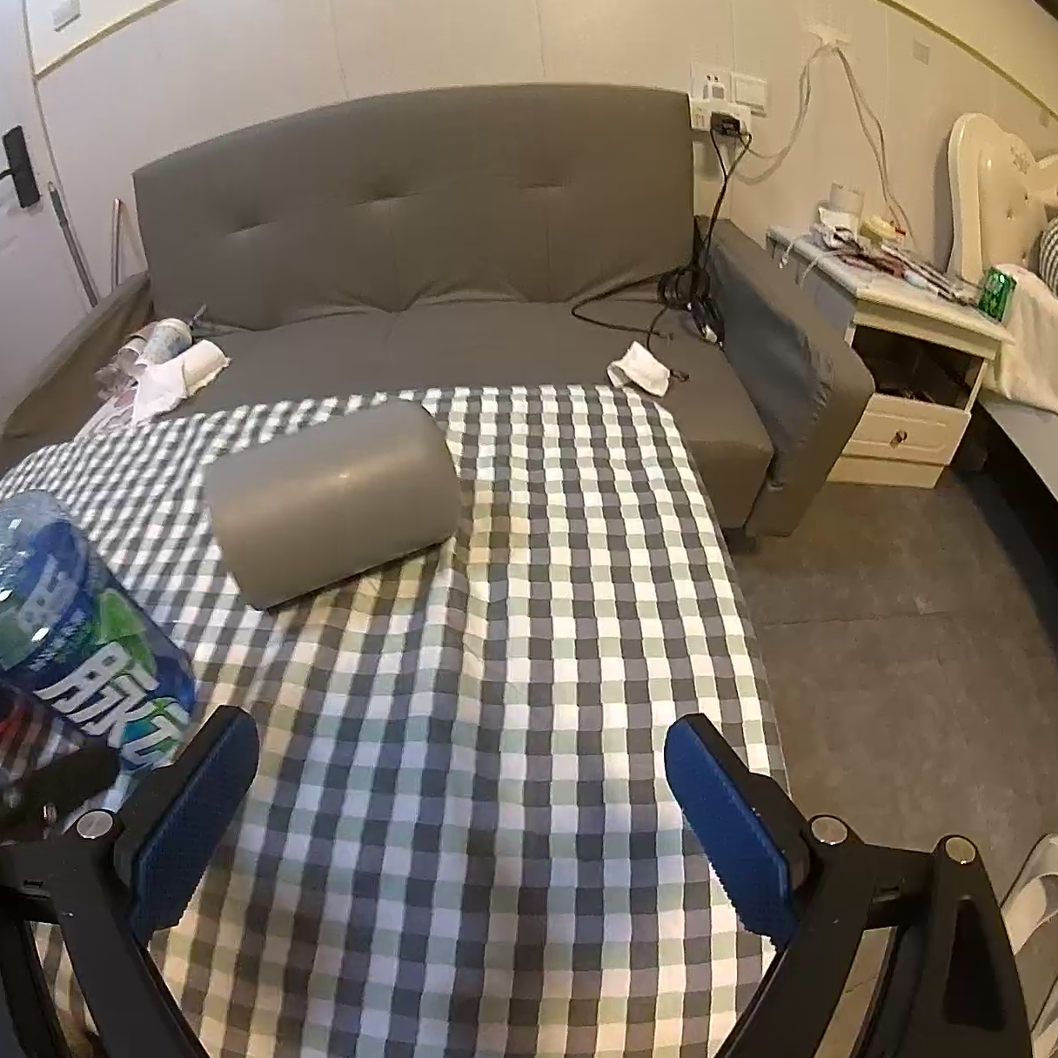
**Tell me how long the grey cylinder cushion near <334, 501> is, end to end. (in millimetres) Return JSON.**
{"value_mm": 101}

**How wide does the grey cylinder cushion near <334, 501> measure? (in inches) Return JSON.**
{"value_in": 2.6}

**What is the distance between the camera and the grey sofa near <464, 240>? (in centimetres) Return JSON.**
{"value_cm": 87.7}

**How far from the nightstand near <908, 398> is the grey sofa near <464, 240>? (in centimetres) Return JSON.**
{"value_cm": 98.6}

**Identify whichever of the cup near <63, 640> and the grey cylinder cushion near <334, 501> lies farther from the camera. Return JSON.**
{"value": "grey cylinder cushion"}

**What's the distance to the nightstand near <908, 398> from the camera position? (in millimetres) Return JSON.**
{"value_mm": 811}

